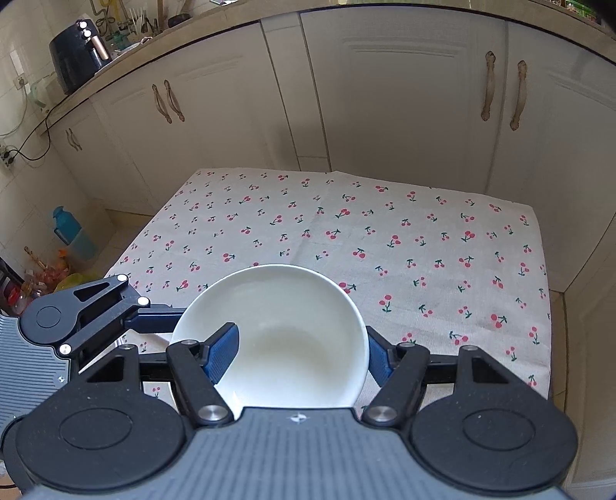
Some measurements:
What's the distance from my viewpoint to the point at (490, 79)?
335 mm

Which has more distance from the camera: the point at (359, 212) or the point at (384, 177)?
the point at (384, 177)

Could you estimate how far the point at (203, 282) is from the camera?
318 mm

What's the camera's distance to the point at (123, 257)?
395 mm

